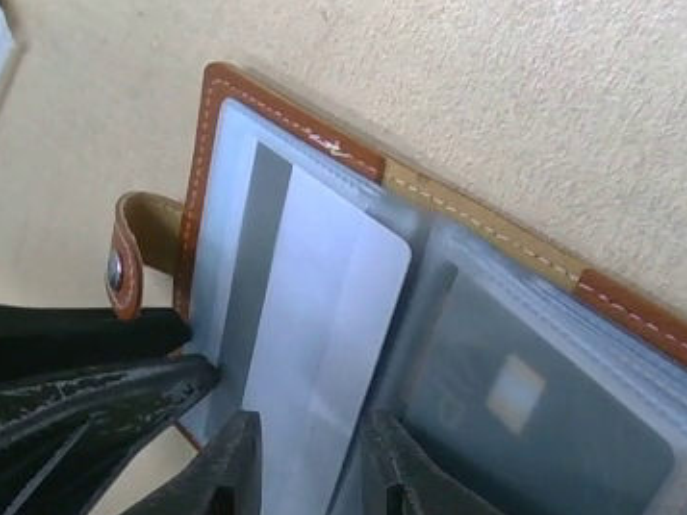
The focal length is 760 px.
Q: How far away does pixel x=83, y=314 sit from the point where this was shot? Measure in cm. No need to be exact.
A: 18 cm
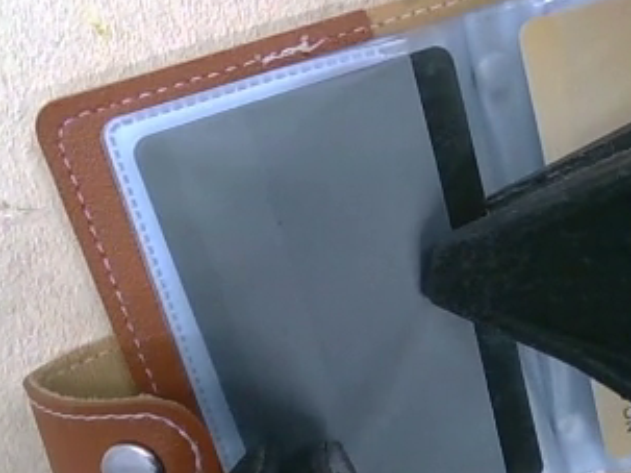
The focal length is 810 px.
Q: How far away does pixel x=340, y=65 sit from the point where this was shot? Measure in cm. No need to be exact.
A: 14 cm
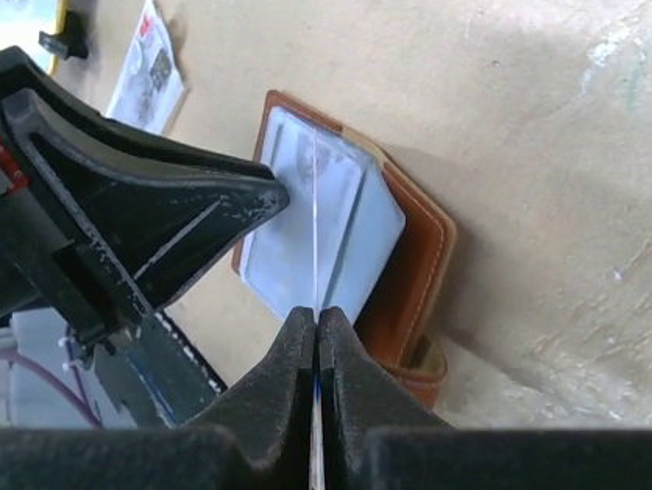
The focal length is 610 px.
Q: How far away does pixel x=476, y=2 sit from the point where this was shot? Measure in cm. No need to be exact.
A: 21 cm
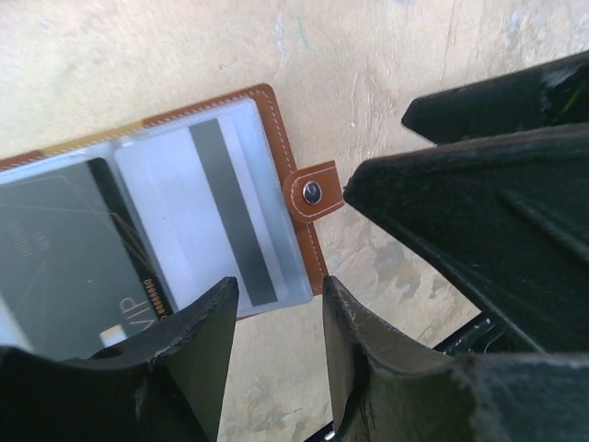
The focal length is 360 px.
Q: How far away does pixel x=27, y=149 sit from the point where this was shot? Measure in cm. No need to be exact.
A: 14 cm
